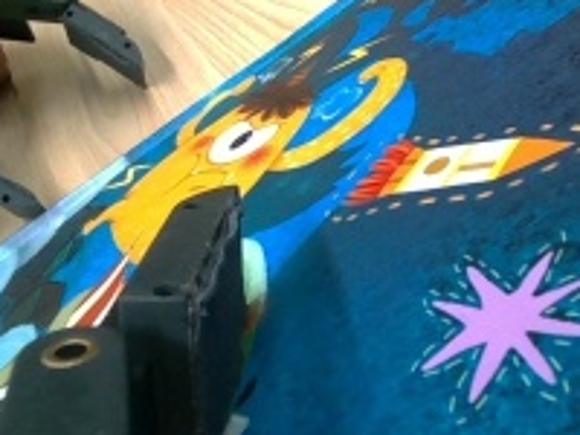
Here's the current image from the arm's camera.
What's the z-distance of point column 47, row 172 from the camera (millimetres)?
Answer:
Around 284 millimetres.
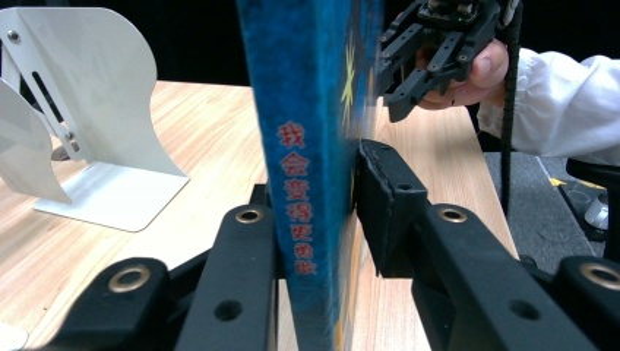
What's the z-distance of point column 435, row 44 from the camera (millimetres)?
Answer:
Around 279 millimetres.
